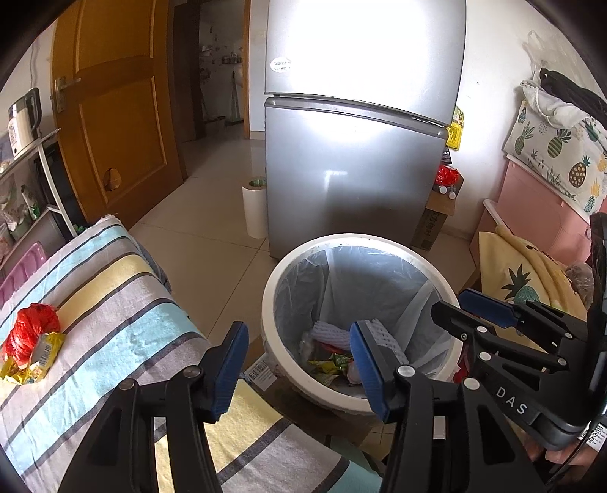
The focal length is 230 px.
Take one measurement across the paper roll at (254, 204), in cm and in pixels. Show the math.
True span ~ 27.0 cm
Edges: (253, 177), (256, 238)
Span in the image = sqrt((256 - 253)**2 + (238 - 177)**2) = 61 px
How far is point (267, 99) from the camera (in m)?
0.509
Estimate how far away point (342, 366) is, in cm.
34.7
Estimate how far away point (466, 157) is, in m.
0.811
